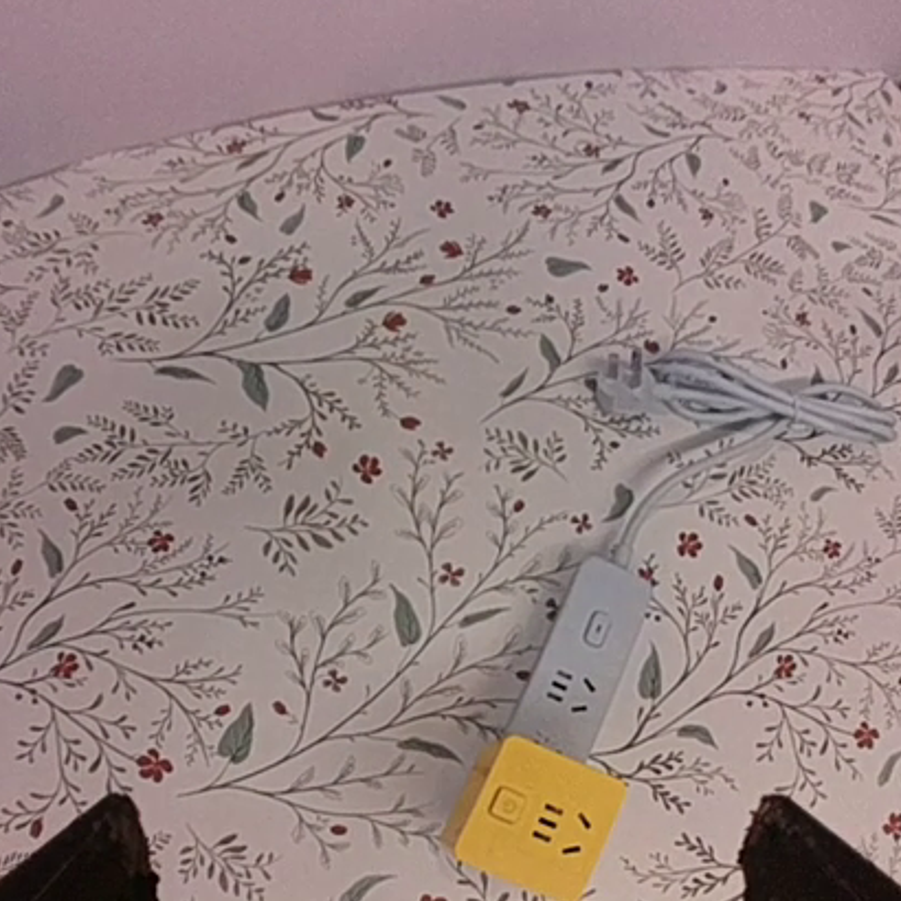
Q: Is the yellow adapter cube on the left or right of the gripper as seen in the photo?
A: right
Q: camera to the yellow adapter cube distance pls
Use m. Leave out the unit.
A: 0.283
